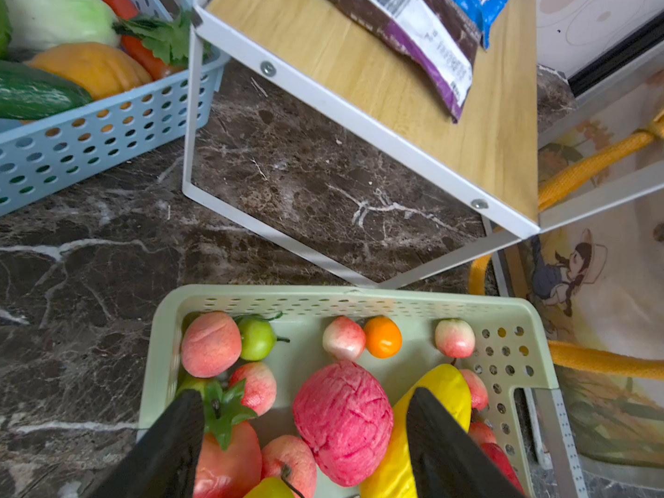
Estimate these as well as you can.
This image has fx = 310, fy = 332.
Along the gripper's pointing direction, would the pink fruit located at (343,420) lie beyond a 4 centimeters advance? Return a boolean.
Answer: true
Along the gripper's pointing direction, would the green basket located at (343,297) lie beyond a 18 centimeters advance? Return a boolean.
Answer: false
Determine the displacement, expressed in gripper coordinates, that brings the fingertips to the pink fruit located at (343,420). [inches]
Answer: right by 1.0 inches, down by 3.8 inches, forward by 2.4 inches
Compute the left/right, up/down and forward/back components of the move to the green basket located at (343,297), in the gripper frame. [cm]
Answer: right by 2.9 centimeters, down by 4.3 centimeters, forward by 10.7 centimeters
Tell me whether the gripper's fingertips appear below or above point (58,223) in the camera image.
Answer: below
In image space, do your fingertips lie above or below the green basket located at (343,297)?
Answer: below
